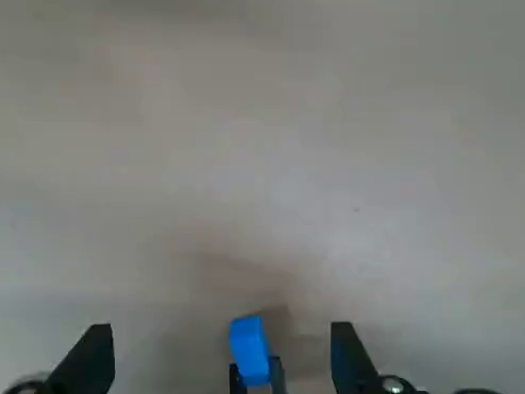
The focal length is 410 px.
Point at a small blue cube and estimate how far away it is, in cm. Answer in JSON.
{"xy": [250, 347], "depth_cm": 24.7}
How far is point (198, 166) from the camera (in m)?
0.239
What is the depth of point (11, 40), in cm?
21.4
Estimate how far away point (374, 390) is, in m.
0.097
